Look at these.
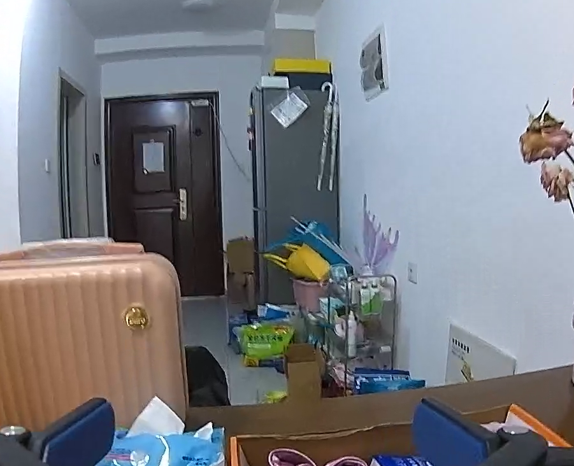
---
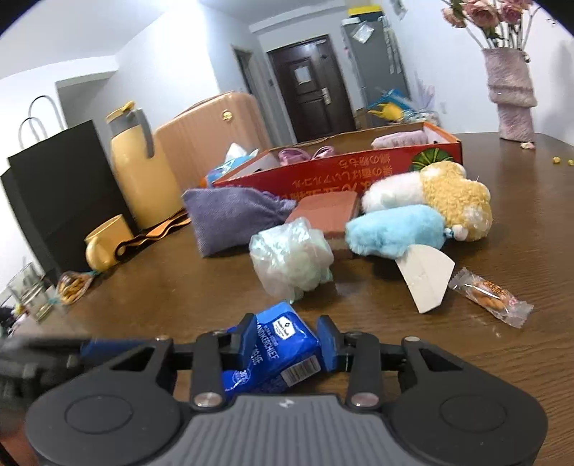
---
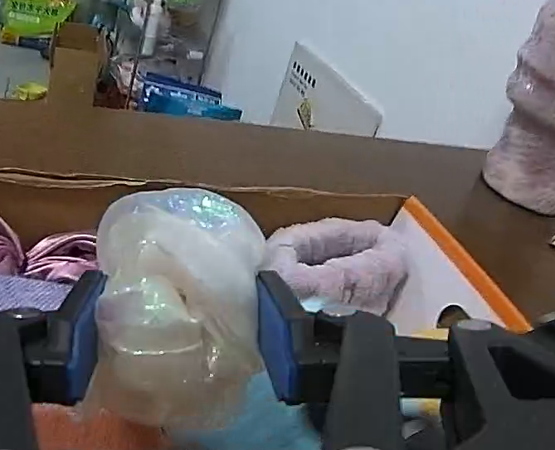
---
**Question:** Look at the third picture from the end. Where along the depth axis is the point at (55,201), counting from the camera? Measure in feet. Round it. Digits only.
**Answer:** 10

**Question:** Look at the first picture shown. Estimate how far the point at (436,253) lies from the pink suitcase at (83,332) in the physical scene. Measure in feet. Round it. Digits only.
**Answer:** 5

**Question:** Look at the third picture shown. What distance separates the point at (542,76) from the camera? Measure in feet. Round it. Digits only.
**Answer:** 2

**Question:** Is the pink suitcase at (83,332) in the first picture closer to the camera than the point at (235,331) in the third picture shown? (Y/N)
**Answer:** N.

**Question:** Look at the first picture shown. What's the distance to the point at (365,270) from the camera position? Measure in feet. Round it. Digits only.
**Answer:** 9

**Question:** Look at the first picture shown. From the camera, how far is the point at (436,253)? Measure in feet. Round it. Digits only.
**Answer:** 6

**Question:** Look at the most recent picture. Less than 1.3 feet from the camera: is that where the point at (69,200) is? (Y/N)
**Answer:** Y.

